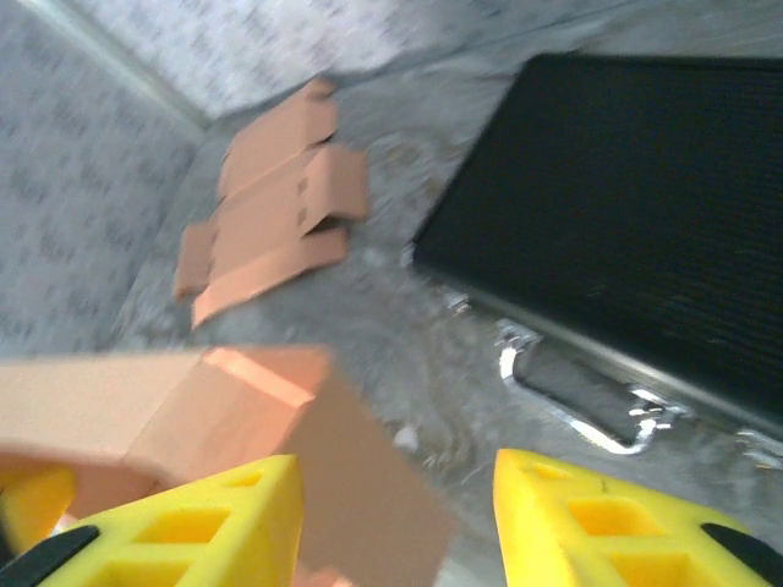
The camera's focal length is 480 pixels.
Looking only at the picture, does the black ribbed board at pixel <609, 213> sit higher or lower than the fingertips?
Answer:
higher
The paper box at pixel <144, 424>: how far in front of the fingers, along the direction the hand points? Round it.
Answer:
3cm
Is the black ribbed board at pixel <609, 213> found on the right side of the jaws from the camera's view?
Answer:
yes
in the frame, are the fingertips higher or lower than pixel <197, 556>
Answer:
higher
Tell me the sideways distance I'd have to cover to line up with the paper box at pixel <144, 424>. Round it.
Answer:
left by 7cm
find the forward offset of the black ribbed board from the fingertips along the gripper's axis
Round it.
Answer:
21cm
